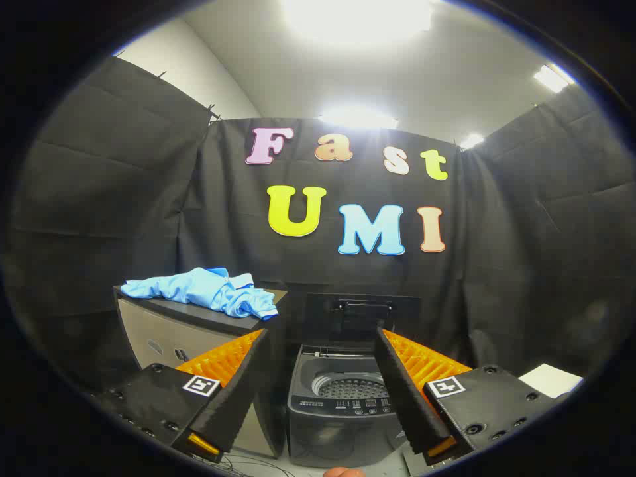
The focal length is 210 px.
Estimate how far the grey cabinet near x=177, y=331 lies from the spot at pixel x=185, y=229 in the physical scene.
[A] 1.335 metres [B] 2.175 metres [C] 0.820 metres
[C] 0.820 metres
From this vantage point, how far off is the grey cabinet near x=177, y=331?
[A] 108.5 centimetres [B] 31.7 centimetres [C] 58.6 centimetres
[B] 31.7 centimetres
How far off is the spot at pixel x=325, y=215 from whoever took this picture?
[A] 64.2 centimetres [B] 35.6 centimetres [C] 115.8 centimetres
[C] 115.8 centimetres
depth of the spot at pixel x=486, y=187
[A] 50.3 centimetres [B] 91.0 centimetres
[B] 91.0 centimetres
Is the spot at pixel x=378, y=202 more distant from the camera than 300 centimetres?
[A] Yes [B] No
[B] No
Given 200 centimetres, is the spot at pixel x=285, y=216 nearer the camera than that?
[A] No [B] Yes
[B] Yes
